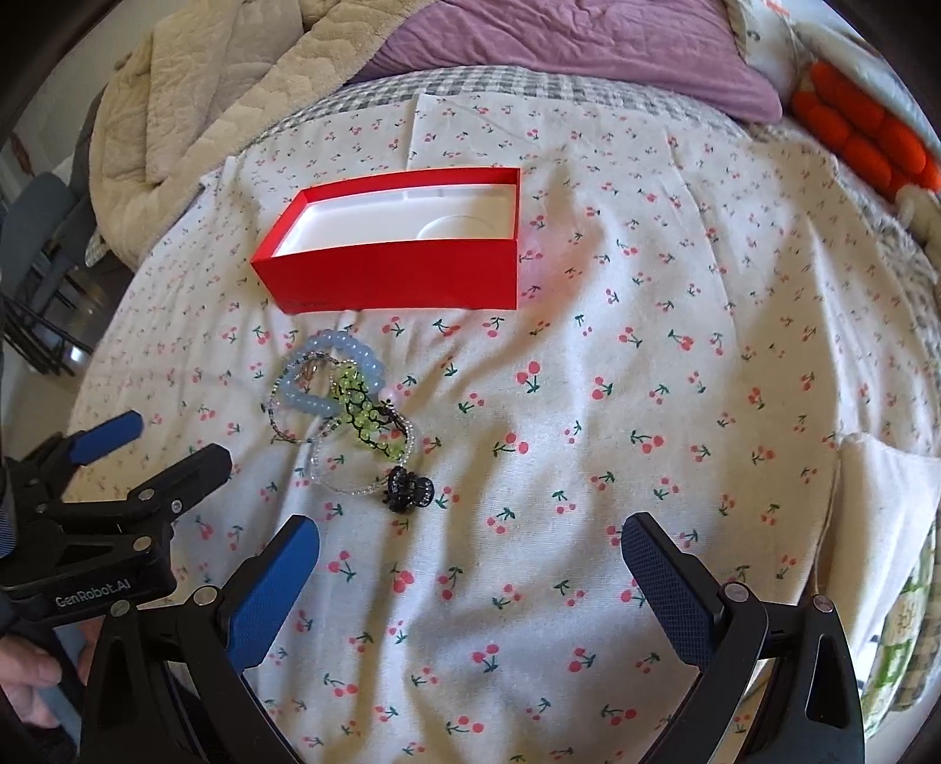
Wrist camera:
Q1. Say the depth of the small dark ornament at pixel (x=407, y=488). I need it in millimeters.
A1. 178 mm

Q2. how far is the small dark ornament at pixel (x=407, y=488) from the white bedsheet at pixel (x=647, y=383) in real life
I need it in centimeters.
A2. 15 cm

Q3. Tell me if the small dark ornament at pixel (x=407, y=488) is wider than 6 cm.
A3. no

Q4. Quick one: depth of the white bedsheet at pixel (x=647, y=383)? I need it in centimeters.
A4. 20 cm

